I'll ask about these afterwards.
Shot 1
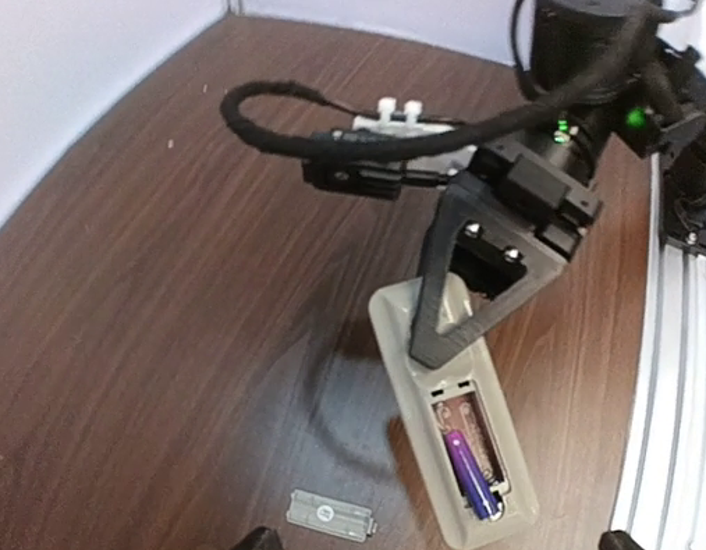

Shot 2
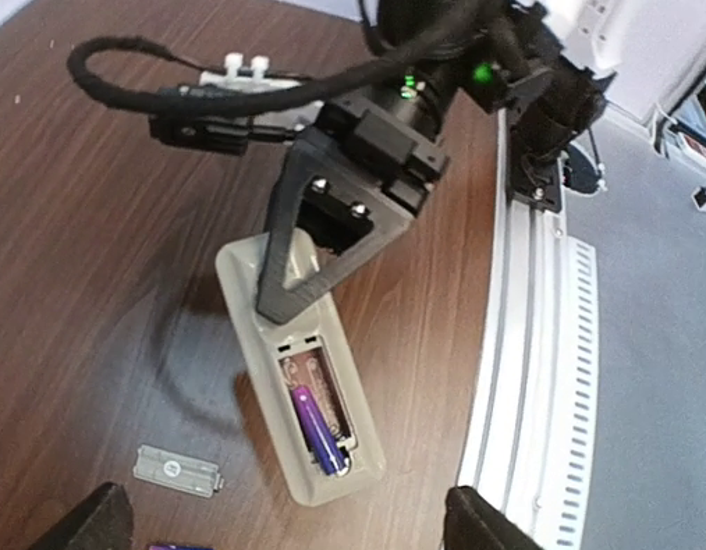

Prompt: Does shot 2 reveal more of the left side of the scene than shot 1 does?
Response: no

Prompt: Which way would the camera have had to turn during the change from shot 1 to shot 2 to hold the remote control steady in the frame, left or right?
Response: left

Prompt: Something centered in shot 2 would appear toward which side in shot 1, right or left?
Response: right

